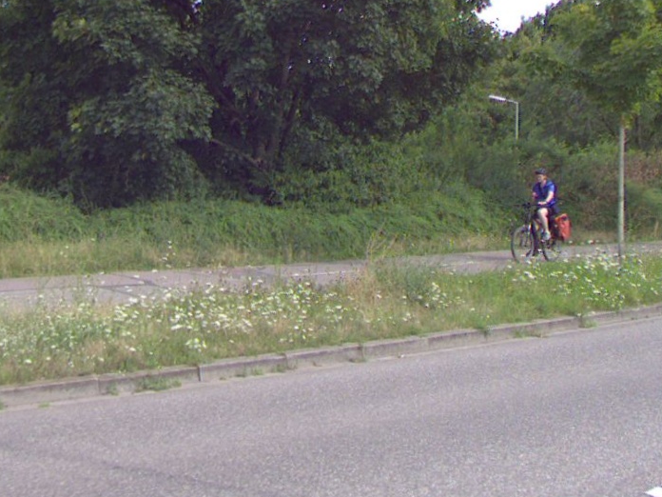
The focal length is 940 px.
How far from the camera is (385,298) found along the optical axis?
11781 mm

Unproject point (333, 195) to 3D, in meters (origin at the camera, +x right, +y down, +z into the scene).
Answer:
(0.00, -1.12, 21.02)

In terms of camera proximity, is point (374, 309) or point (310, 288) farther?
point (310, 288)

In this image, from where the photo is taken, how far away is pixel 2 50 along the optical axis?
18.9m

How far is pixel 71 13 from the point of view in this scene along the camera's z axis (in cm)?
1698

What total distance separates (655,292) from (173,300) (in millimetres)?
7605

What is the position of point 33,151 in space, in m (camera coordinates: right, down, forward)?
(-5.96, -1.85, 18.29)

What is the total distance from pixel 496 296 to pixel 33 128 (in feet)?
33.6

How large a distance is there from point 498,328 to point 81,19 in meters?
9.32

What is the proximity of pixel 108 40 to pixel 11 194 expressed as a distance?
124 inches

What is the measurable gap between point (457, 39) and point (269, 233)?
6444mm

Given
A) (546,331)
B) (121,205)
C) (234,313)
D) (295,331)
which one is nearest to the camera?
(295,331)

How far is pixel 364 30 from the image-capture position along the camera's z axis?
17716 mm

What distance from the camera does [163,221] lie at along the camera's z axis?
54.3 feet

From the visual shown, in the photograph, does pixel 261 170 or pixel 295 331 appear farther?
pixel 261 170

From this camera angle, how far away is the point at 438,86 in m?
22.5

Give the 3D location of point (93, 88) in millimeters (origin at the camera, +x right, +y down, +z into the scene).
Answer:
(-4545, -2952, 17575)

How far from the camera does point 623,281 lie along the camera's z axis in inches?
554

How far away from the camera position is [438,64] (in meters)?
22.5

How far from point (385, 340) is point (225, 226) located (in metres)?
8.53

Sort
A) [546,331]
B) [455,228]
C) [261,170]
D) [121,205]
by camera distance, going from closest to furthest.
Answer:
[546,331] < [121,205] < [261,170] < [455,228]

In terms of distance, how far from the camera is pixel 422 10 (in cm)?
2165

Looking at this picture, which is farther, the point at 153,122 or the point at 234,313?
the point at 153,122
